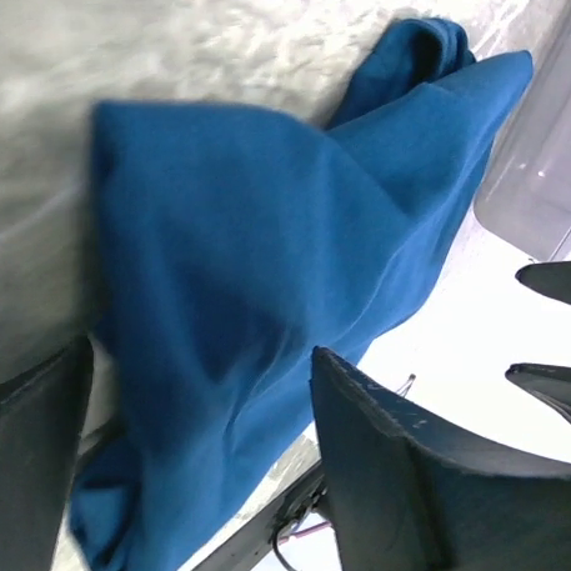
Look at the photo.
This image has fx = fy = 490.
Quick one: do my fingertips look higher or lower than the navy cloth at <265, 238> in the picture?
lower
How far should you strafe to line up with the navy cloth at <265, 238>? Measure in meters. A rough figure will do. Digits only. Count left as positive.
-0.02
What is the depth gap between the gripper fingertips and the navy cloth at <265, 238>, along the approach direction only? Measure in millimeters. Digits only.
20
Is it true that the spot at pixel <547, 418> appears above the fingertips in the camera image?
no
